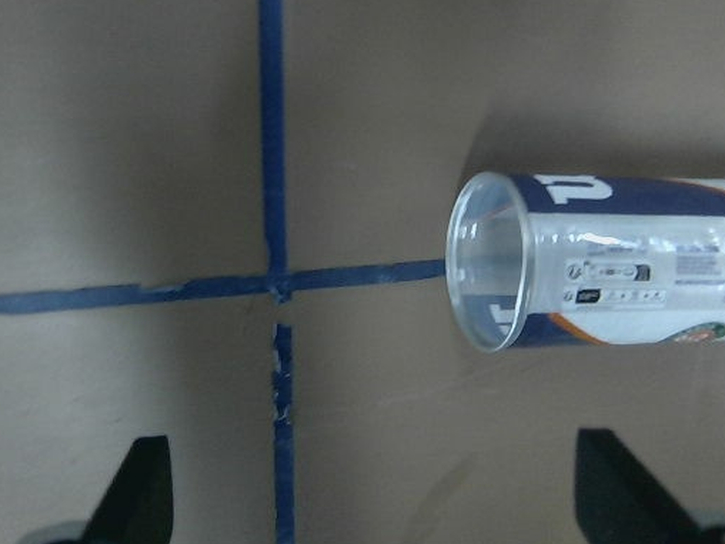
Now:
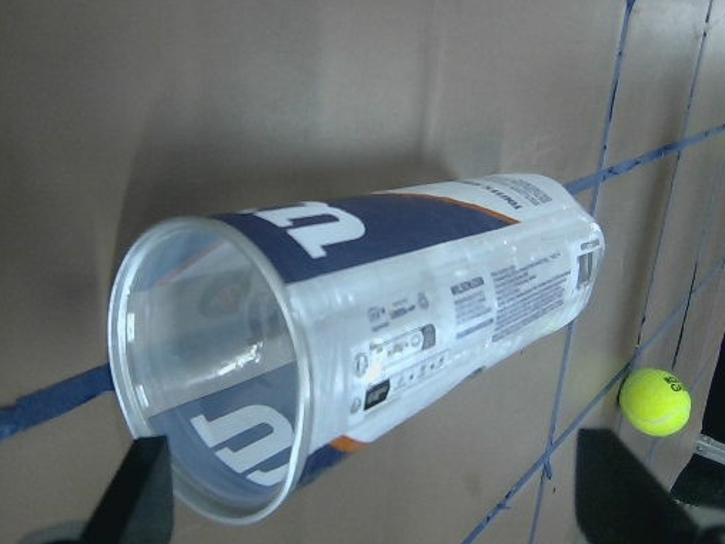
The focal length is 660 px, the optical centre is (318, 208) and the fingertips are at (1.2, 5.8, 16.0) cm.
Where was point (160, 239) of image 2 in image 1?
[479, 185]
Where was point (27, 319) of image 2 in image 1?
[401, 221]
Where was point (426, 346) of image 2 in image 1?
[639, 278]
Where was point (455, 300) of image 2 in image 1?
[679, 256]
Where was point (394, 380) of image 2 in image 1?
[605, 292]
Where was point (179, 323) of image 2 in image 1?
[494, 246]
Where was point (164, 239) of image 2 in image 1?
[482, 186]
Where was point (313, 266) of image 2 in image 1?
[552, 207]
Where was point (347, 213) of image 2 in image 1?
[604, 184]
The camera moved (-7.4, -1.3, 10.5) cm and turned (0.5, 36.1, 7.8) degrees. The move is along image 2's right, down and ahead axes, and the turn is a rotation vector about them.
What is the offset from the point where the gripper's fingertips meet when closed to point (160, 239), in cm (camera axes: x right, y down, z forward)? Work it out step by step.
Same point in image 1: (479, 185)
Lens distortion: small
Without the rotation = (479, 185) rotated by (-0.5, -36.1, -7.8) degrees = (43, 197)
Shift in x = 43 - 160 = -117 px
Pixels from centre = 43 - 318 = -275 px
Depth = (focal length × move right - pixels from centre × move ahead) / shift = (660 × (-7.4) - (-275) × 10.5) / (-117) = (-4884 - (-2887.5)) / (-117) = -1996.5 / (-117) = 17.1 cm
Right of the camera = (x - centre x) × depth / focal length = (160 - 318) × 17.1 / 660 = -4.1 cm
Down from the camera = (y - centre y) × depth / focal length = (239 - 208) × 17.1 / 660 = 0.8 cm
Offset = (right, down, depth) - fingertips = (-4.1, 0.8, 17.1) - (1.2, 5.8, 16.0) = (-5.3, -5.0, 1.1) cm
Between the fingers? no
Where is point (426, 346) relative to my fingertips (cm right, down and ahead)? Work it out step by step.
Same point in image 1: (639, 278)
Lens distortion: small
Without the rotation = (639, 278) rotated by (-0.5, -36.1, -7.8) degrees = (207, 265)
Shift in x = 207 - 426 = -219 px
Pixels from centre = 207 - 318 = -111 px
Depth = (focal length × move right - pixels from centre × move ahead) / shift = (660 × (-7.4) - (-111) × 10.5) / (-219) = (-4884 - (-1165.5)) / (-219) = -3718.5 / (-219) = 17.0 cm
Right of the camera = (x - centre x) × depth / focal length = (426 - 318) × 17.0 / 660 = 2.8 cm
Down from the camera = (y - centre y) × depth / focal length = (346 - 208) × 17.0 / 660 = 3.6 cm
Offset = (right, down, depth) - fingertips = (2.8, 3.6, 17.0) - (1.2, 5.8, 16.0) = (1.6, -2.2, 1.0) cm
Between the fingers? no
